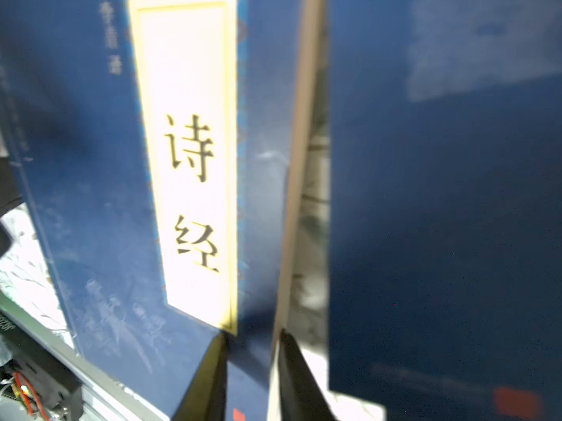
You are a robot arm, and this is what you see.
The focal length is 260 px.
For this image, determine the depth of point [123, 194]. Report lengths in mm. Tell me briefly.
In camera coordinates, point [123, 194] has a depth of 83 mm.
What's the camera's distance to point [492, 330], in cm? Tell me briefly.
From where the picture was taken, point [492, 330] is about 7.0 cm away.
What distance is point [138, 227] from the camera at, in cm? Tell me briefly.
From where the picture was taken, point [138, 227] is about 8.6 cm away.
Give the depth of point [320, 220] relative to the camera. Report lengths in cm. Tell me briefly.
Measured from the camera, point [320, 220] is 7.7 cm away.
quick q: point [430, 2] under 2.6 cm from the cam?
no
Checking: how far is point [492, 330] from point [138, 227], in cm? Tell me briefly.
Point [492, 330] and point [138, 227] are 10.2 cm apart.
